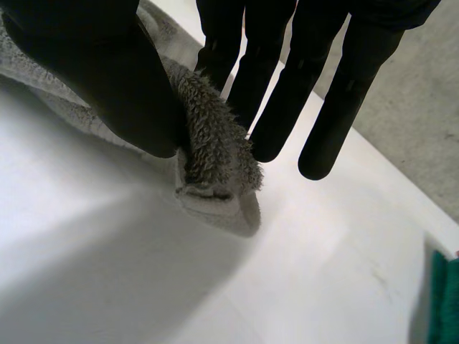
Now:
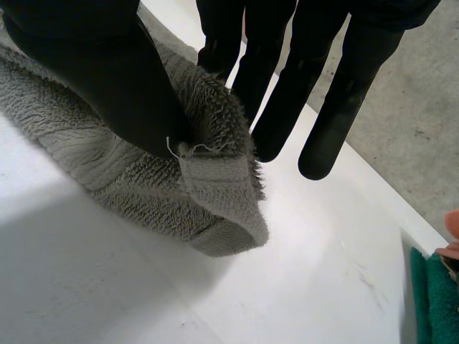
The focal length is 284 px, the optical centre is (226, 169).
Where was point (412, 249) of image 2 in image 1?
[435, 252]
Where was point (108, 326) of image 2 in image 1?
[151, 287]
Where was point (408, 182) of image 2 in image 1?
[439, 186]
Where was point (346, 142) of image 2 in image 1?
[373, 145]
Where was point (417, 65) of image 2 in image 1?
[445, 68]
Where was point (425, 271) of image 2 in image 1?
[445, 272]
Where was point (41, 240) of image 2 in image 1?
[104, 223]
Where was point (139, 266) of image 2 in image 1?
[173, 247]
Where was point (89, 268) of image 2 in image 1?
[137, 245]
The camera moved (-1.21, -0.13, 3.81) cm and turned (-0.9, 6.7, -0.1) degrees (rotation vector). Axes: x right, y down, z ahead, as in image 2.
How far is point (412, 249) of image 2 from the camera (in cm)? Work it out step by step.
Match in image 1: (435, 252)
Lens distortion: small
Corrected for the turn = (435, 252) rotated by (0.9, -6.7, 0.1) degrees = (387, 242)
Parallax in x = 387 − 412 = -25 px
Pixels from centre = 387 − 226 = 161 px
Depth = (focal length × move right − pixels from centre × move ahead) / parallax = (284 × (-1.21) − 161 × 3.81) / (-25) = (-343.64 − 613.41) / (-25) = -957.05 / (-25) = 38.3 cm
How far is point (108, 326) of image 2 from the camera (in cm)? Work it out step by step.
Match in image 1: (151, 287)
Lens distortion: small
Corrected for the turn = (151, 287) rotated by (0.9, -6.7, 0.1) degrees = (115, 286)
Parallax in y = 286 − 326 = -40 px
Pixels from centre = 286 − 169 = 117 px
Depth = (focal length × move down − pixels from centre × move ahead) / parallax = (284 × (-0.13) − 117 × 3.81) / (-40) = (-36.92 − 445.77) / (-40) = -482.69 / (-40) = 12.1 cm
